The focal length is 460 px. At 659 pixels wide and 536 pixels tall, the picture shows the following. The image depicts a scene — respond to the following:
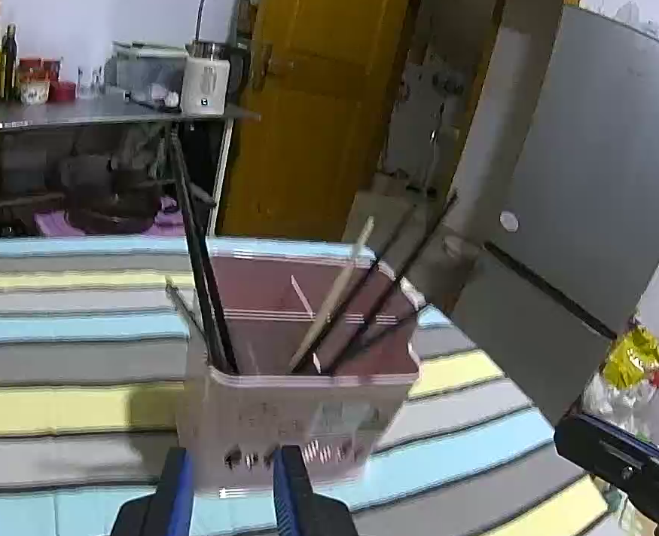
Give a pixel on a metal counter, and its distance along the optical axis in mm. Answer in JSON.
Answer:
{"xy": [56, 112], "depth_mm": 1100}

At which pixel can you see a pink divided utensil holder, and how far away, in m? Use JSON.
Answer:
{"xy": [298, 419], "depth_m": 0.279}

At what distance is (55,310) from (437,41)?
409.4 centimetres

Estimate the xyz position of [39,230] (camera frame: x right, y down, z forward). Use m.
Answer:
(-0.938, -0.155, 1.312)

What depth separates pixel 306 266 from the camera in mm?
338

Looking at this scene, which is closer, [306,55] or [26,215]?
[26,215]

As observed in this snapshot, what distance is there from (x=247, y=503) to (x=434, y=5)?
4014mm

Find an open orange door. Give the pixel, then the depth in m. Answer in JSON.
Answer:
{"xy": [328, 50], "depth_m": 1.756}

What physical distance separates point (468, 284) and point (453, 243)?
1698mm

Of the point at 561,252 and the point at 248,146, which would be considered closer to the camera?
the point at 561,252

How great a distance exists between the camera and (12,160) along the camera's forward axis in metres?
1.244

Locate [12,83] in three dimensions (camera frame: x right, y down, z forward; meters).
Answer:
(-0.981, -0.662, 1.178)

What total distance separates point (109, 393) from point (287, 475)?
29.2 centimetres

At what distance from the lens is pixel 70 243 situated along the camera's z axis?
1.785 feet

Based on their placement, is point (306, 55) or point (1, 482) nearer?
point (1, 482)

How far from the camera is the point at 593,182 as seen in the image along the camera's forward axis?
3.535 ft

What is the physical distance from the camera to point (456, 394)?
47.1 cm

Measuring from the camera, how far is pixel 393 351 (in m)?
0.330

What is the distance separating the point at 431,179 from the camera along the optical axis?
13.494 feet

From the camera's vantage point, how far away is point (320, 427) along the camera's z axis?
0.955ft

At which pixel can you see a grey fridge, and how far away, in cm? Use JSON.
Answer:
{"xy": [607, 163], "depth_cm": 104.1}
